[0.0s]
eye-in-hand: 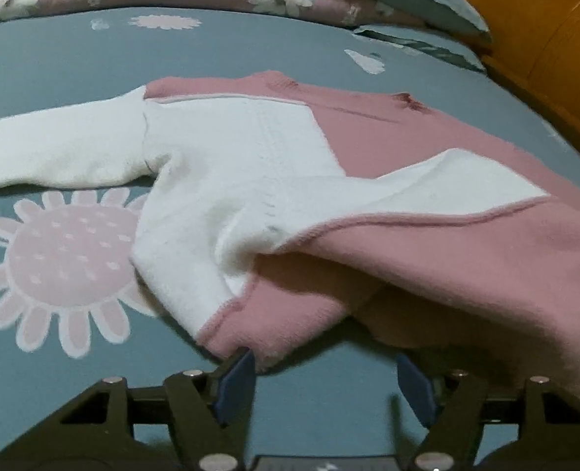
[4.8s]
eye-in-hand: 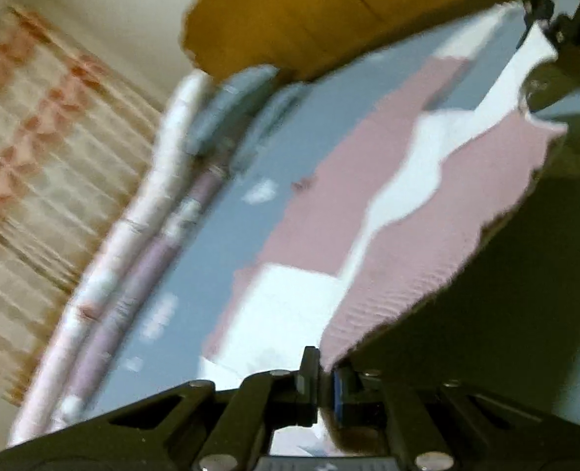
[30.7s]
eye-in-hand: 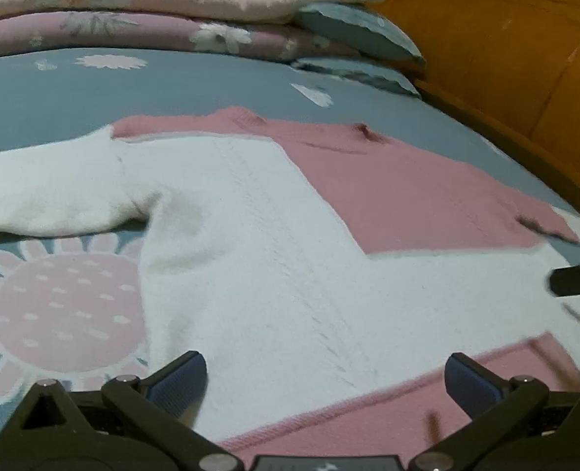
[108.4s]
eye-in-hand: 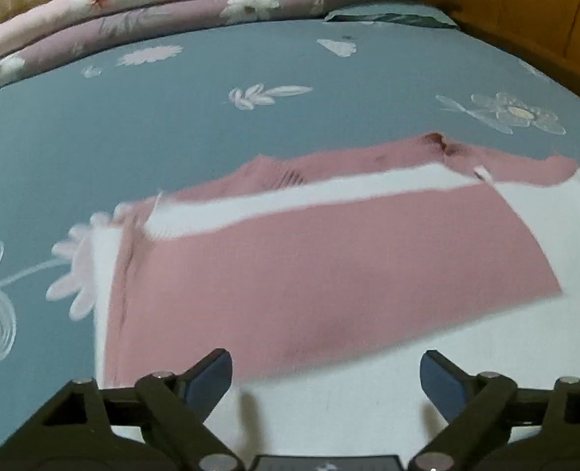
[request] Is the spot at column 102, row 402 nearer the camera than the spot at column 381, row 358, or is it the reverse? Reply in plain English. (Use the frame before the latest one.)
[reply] Closer: the spot at column 102, row 402
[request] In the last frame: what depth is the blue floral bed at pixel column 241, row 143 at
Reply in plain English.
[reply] The blue floral bed at pixel column 241, row 143 sits about 37.5 cm away.
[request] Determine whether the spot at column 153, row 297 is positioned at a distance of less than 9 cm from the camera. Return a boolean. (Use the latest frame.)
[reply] False
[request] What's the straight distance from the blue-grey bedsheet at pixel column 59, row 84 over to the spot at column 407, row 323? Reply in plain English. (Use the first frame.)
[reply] That's roughly 44.1 cm.
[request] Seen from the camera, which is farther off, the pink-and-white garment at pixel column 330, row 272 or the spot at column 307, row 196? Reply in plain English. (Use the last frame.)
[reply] The spot at column 307, row 196.
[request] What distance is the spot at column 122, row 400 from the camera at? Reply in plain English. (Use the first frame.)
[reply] Somewhere near 8.0 cm.
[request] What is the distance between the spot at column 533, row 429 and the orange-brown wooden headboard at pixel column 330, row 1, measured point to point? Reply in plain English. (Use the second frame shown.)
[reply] Best guess: 107.0 cm.
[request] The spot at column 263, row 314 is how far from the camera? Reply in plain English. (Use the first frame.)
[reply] Estimated at 16.3 cm.
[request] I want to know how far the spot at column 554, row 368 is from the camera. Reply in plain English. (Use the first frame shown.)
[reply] Approximately 13.1 cm.
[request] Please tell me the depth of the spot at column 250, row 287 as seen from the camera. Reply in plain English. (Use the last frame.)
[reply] Roughly 21.4 cm.
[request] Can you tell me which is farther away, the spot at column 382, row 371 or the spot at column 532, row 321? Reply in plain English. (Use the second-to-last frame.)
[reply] It would be the spot at column 532, row 321.
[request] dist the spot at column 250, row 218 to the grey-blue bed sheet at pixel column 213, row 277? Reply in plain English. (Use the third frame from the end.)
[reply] Just about 14.5 cm.
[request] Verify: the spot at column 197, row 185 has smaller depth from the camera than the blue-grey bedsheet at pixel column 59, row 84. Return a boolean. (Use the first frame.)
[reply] True
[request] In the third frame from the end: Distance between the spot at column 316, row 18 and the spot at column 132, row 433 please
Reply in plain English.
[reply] Around 113.1 cm.
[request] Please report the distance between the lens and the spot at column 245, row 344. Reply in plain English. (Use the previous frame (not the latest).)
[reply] The camera is 16.3 cm from the spot at column 245, row 344.
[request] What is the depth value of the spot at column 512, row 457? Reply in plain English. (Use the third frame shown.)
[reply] The spot at column 512, row 457 sits about 4.9 cm away.
